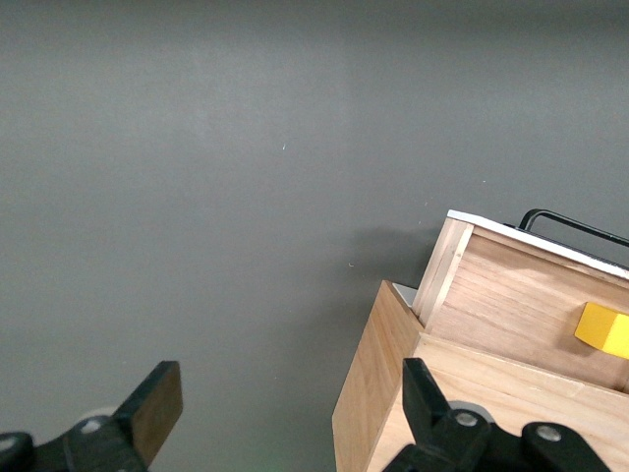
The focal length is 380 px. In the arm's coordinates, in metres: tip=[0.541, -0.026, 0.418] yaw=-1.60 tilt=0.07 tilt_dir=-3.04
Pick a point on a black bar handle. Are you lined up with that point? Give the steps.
Black bar handle: at (532, 215)
Where the gripper would land: (308, 236)
Offset right in the image ≈ 0.258 m
Offset up in the image ≈ 0.042 m
Image right, in the arm's axes = (cos(yaw), sin(yaw)) = (cos(-1.60), sin(-1.60)) = (-0.029, -1.000)
Image up, in the arm's axes = (-sin(yaw), cos(yaw)) = (1.000, -0.029)
Move = offset right × image right + offset up × image up = 0.258 × (-0.029, -1.000) + 0.042 × (1.000, -0.029) = (0.035, -0.259) m
Target = tip + move = (0.541, -0.026) + (0.035, -0.259) = (0.576, -0.285) m
Length of the move = √(0.035² + (-0.259)²) = 0.261 m
Lined up (within 0.02 m)? 0.261 ≥ 0.02, so no
